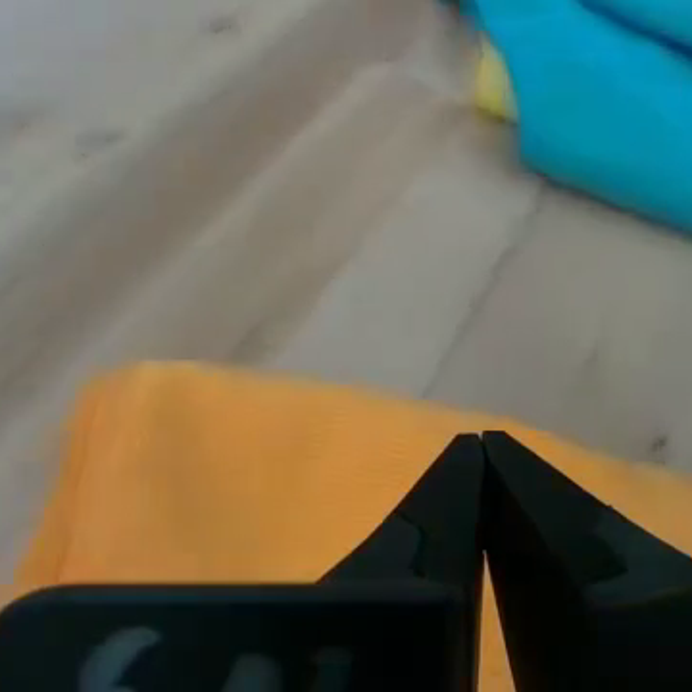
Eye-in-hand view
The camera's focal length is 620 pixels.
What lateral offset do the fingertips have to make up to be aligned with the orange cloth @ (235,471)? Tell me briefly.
From here, 5.6 cm left.

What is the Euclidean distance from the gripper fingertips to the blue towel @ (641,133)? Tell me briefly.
19.6 cm.

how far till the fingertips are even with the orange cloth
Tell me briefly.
3.9 cm or so.

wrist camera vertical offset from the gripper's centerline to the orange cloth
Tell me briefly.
Approximately 2.6 cm down.

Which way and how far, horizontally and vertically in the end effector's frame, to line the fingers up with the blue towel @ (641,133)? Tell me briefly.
Go 8.0 cm right and 5.3 cm up.

